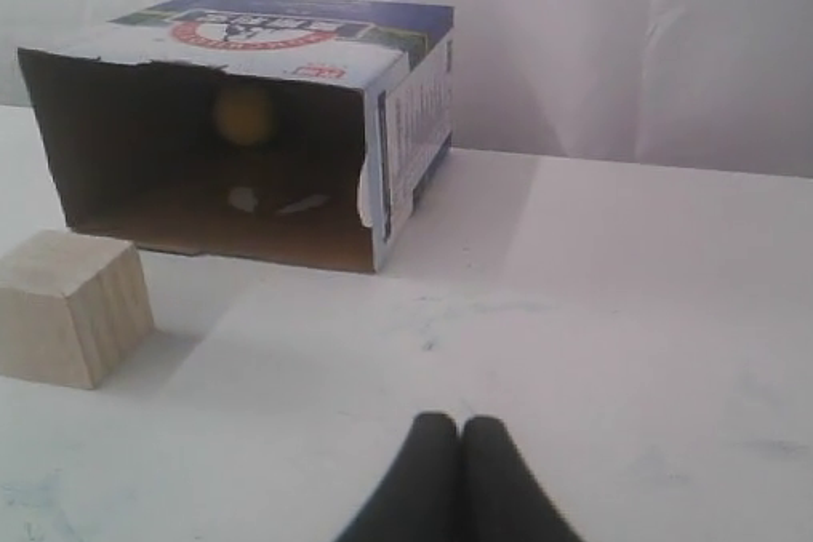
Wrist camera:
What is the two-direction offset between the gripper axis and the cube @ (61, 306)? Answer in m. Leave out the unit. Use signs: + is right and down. -0.199, 0.093
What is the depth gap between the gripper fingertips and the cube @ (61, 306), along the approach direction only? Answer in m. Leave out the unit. 0.273
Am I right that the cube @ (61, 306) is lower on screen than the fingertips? no
